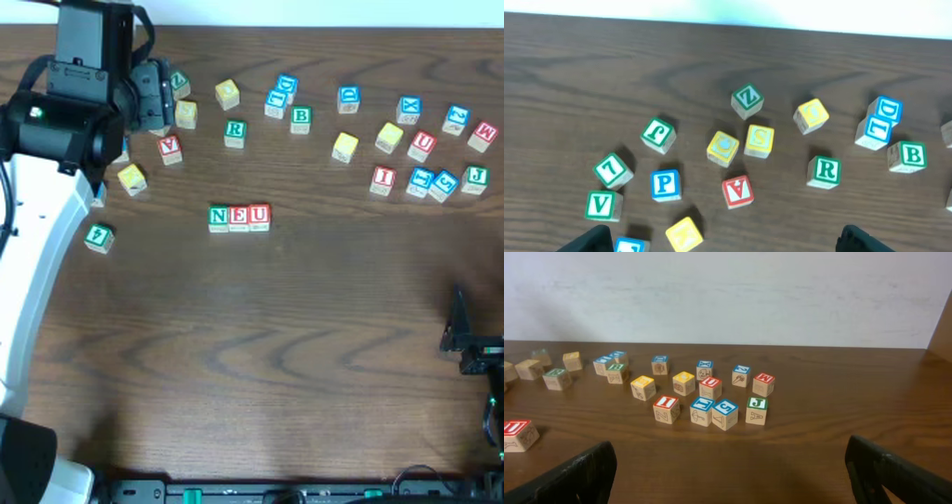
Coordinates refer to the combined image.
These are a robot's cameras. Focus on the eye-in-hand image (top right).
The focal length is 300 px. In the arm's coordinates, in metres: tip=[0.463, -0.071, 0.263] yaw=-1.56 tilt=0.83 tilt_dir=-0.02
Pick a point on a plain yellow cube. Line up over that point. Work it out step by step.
Plain yellow cube: at (685, 234)
Where the gripper would land: (713, 250)
Offset right in the picture ~ -0.030 m
Offset up in the picture ~ 0.015 m
Picture right, in the arm's axes = (cos(yaw), sin(yaw)) = (cos(-1.56), sin(-1.56)) = (0.011, -1.000)
Picture up, in the arm's axes = (-sin(yaw), cos(yaw)) = (1.000, 0.011)
Move = offset right * picture right + offset up * picture up = -0.030 * (0.011, -1.000) + 0.015 * (1.000, 0.011) = (0.015, 0.030) m
Target = tip + move = (0.463, -0.071) + (0.015, 0.030) = (0.478, -0.041) m
Distance to move = sqrt(0.015**2 + 0.030**2) = 0.034 m
Lined up to begin with (within 0.02 m)? 0.034 >= 0.02, so no
